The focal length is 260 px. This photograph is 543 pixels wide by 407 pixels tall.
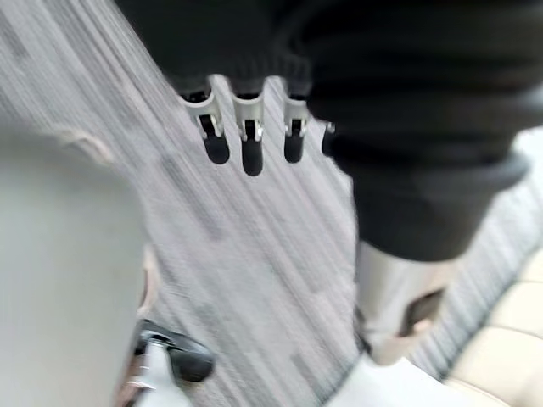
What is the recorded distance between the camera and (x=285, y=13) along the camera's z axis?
0.06 meters

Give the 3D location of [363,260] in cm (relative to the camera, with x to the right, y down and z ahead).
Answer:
(2.7, 1.6, 8.2)

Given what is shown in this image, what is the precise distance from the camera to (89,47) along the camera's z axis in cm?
54.3

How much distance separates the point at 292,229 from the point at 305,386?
14.93 inches

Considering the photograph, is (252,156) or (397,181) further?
(252,156)

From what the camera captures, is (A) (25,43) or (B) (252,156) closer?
(B) (252,156)

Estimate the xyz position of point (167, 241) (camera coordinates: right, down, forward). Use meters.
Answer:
(-0.236, 0.065, 0.542)

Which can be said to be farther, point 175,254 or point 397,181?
point 175,254

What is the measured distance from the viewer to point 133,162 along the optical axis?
53.9 centimetres

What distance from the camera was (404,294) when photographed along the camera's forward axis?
0.08 meters

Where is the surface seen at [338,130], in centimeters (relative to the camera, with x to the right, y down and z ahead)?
(1.6, -2.2, 6.9)

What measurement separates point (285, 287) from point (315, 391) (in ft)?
0.86

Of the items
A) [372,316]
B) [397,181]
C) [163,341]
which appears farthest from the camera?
[163,341]

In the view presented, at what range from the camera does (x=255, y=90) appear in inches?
4.73

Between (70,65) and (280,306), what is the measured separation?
0.69 m

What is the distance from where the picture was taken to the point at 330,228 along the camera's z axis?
0.70 meters

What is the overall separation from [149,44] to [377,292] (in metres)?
0.10

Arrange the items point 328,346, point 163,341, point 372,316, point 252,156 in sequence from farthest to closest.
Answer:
1. point 328,346
2. point 163,341
3. point 252,156
4. point 372,316

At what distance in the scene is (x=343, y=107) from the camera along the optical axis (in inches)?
2.45

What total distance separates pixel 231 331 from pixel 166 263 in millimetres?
208

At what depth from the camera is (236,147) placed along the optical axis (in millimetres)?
631

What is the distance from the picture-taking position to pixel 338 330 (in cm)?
67.1

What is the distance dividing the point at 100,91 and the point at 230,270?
47.0cm
